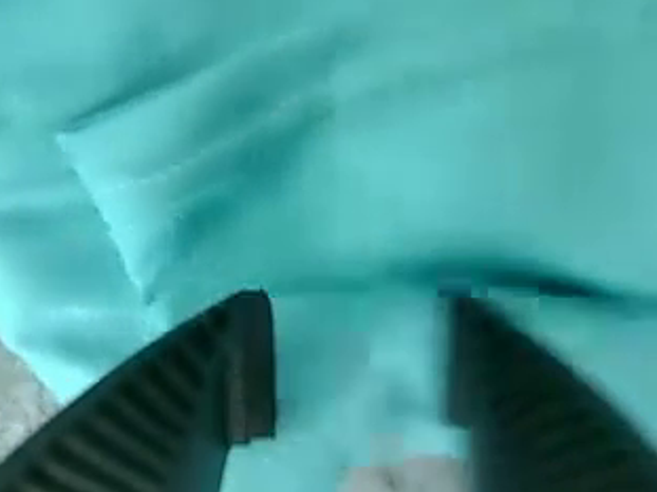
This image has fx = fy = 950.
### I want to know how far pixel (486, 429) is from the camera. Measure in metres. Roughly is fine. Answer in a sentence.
Seen from the camera, pixel (486, 429) lies at a depth of 0.11 m.

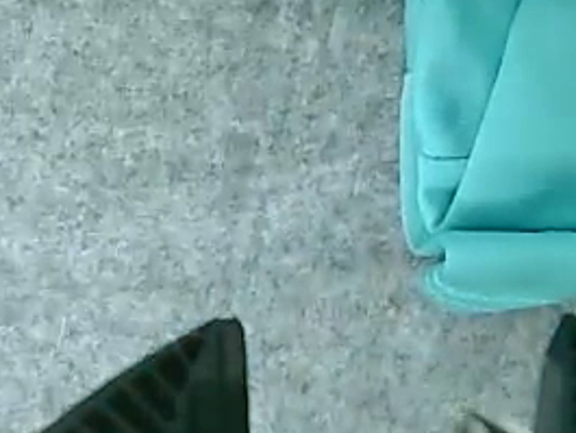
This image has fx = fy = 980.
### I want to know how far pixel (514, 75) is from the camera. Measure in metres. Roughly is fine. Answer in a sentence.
Seen from the camera, pixel (514, 75) lies at a depth of 0.19 m.

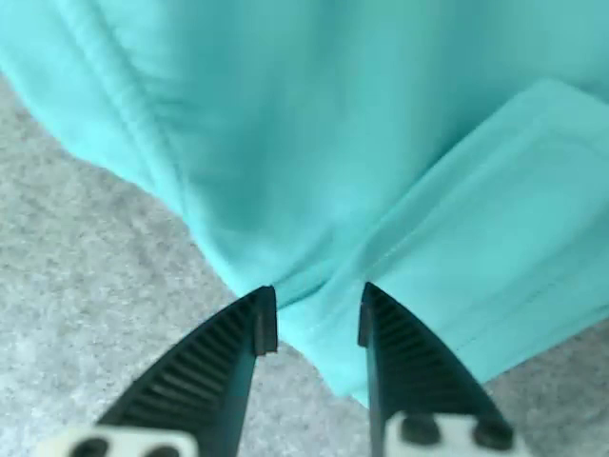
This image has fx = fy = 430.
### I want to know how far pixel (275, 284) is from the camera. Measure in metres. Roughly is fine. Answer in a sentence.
Seen from the camera, pixel (275, 284) lies at a depth of 0.15 m.

